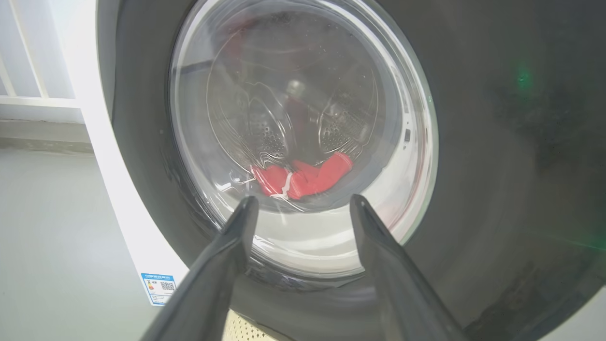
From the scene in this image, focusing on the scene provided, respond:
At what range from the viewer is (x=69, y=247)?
0.653m

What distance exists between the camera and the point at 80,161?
39.48 inches

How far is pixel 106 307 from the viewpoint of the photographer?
0.524 meters

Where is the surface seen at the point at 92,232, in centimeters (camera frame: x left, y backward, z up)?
(66.0, -71.1, -19.5)

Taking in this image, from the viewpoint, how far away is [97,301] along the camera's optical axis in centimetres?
53.7

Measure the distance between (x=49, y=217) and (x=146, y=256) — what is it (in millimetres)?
647

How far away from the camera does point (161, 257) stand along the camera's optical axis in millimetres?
429

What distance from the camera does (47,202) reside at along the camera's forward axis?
2.603 ft

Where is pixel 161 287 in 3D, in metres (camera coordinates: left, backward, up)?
(0.291, -0.479, -0.242)

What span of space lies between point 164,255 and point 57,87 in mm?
993

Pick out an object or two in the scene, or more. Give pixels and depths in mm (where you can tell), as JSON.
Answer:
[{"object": "door", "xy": [502, 164]}, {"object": "glass", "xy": [303, 200]}, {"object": "blue label", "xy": [159, 288], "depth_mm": 479}, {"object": "red clothes", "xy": [303, 179]}]

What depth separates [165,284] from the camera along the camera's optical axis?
472mm

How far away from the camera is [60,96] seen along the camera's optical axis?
2.937ft
